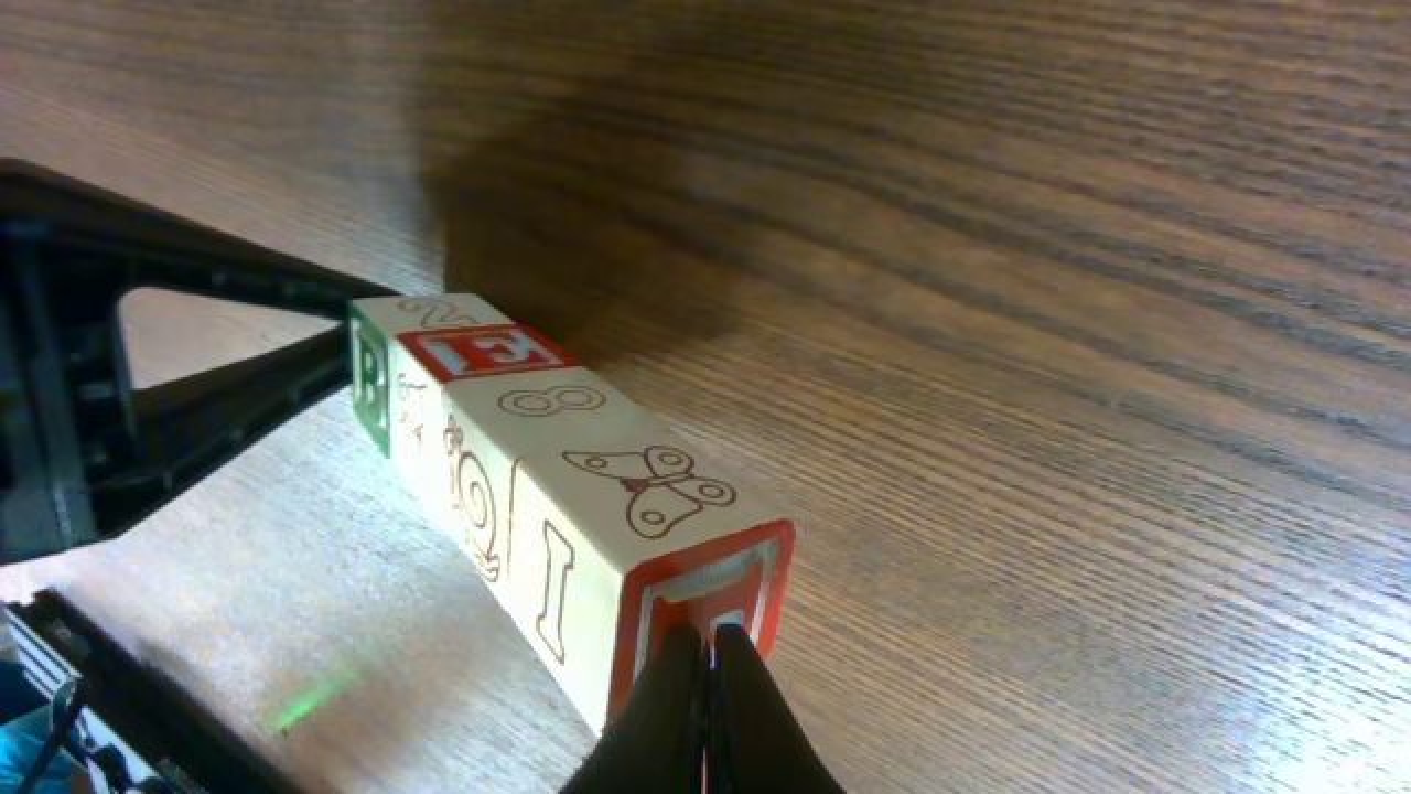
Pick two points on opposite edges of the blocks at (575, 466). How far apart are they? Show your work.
Actual size: about 3.9 cm
Edge pixels: (464, 553), (647, 411)
Size in pixels = sqrt((647 - 464)^2 + (553 - 411)^2) = 232 px
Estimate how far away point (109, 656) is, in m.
0.411
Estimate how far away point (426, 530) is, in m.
0.225
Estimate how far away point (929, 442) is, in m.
0.137
